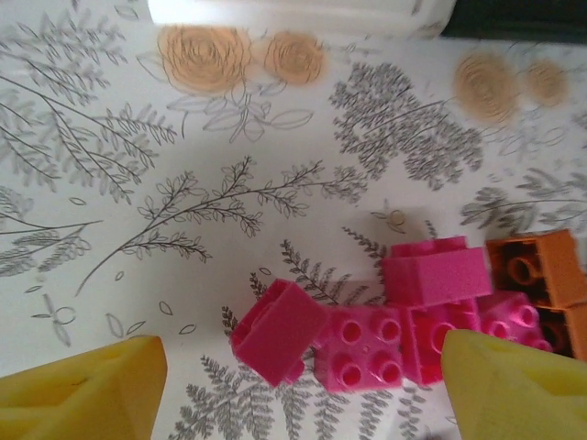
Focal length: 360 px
If I push the table cover at 138,303 from its right side, will it move away from the centre or toward the centre of the photo?
Answer: away from the centre
After spinning the image half a turn, is the table cover at 138,303 on the right-hand side?
Answer: yes
